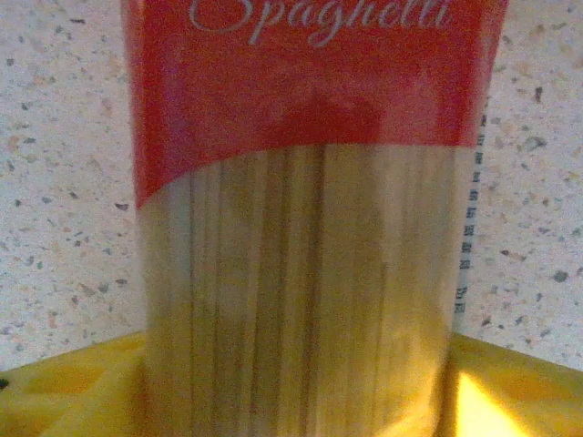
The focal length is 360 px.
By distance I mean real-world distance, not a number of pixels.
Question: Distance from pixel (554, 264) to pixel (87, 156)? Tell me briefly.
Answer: Looks like 122 mm.

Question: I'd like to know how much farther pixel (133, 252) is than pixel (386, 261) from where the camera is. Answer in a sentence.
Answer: I'd say 29 mm.

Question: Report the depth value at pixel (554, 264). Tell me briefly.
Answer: Looks like 92 mm.

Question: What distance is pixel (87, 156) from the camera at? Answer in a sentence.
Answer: Its depth is about 86 mm.

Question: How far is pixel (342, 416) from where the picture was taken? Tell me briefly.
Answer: Roughly 63 mm.

